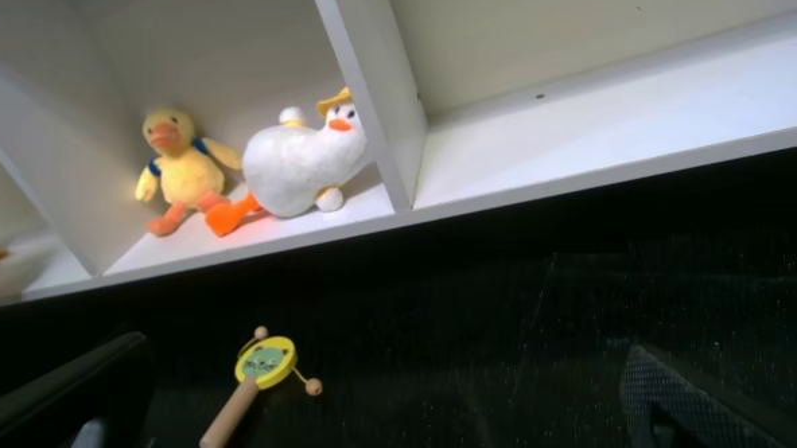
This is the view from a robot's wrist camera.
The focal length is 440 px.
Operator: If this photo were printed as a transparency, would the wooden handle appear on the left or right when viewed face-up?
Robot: left
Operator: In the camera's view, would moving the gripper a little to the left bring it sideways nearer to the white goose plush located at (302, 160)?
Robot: yes
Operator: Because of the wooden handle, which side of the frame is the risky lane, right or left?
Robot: left
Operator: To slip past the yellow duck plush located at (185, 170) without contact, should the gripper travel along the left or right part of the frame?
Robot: right
